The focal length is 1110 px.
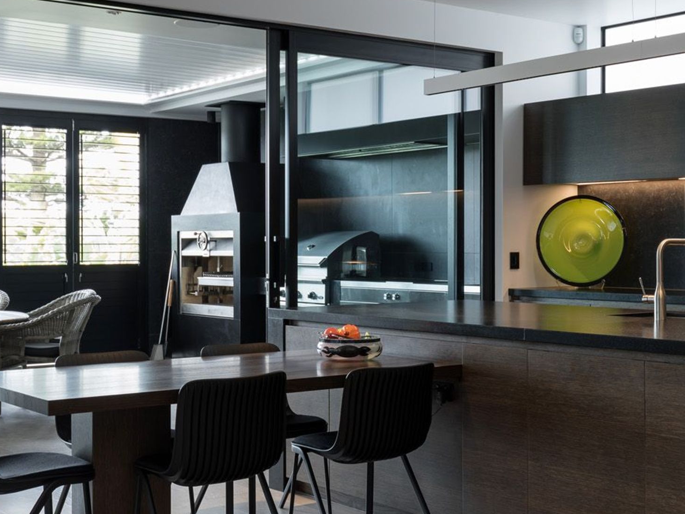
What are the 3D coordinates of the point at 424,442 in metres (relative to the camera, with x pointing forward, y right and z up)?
(4.14, 0.31, -0.70)

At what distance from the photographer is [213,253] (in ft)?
25.3

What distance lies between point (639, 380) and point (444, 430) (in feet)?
3.26

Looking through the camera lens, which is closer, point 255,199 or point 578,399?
point 578,399

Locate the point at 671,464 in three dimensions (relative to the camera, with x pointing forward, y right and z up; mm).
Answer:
(3297, 1006, -632)

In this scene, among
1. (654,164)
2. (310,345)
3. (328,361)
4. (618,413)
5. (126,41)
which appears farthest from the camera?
(126,41)

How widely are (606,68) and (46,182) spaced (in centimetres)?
559

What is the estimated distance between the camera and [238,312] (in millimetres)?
6761

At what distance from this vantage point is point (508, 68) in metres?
4.38

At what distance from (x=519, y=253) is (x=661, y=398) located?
3.60m

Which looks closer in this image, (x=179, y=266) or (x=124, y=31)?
(x=124, y=31)

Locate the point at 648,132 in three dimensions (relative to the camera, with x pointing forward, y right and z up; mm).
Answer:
(6194, 1725, 703)

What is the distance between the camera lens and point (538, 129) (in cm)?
684

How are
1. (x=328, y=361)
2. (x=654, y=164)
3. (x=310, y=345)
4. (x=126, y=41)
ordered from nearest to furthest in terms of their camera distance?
(x=328, y=361)
(x=310, y=345)
(x=654, y=164)
(x=126, y=41)

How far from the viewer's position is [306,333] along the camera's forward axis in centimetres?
506

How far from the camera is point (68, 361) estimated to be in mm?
4227

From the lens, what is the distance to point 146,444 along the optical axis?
12.2ft

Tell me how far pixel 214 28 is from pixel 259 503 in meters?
2.58

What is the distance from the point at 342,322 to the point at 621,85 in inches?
120

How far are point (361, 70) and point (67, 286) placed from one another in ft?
16.8

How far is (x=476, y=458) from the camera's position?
4.04 m

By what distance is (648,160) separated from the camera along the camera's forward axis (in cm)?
620

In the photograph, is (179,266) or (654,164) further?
(179,266)
